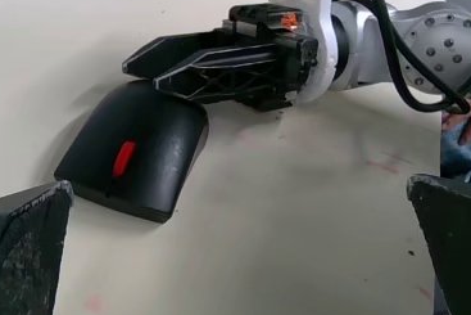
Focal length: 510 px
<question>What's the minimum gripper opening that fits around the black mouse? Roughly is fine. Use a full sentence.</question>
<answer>The breadth of the black mouse is about 59 mm.</answer>
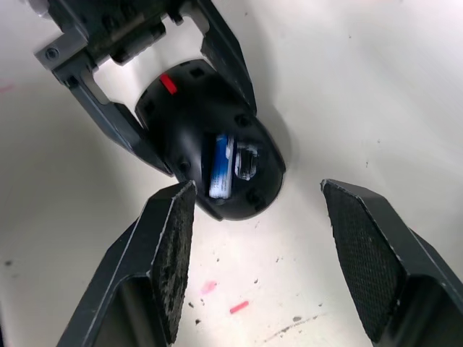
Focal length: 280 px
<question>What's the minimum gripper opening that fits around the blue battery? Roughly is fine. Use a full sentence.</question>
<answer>The breadth of the blue battery is about 10 mm.</answer>
